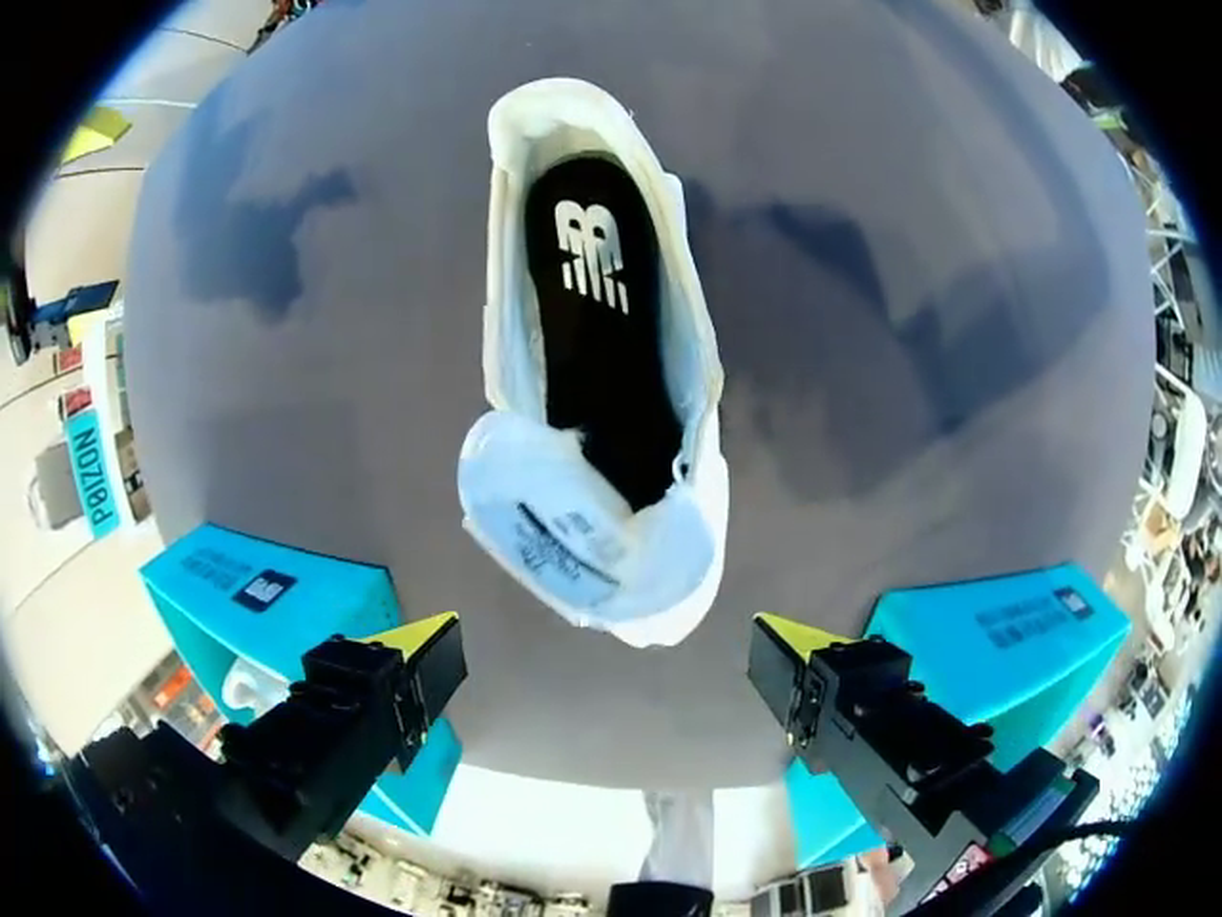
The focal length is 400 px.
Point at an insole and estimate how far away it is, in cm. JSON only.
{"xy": [592, 239], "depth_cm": 16.7}
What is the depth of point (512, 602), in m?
0.295
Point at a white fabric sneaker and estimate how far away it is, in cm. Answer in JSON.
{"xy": [600, 400], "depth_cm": 20.0}
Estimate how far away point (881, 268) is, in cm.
18.5
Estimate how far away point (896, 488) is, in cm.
23.1
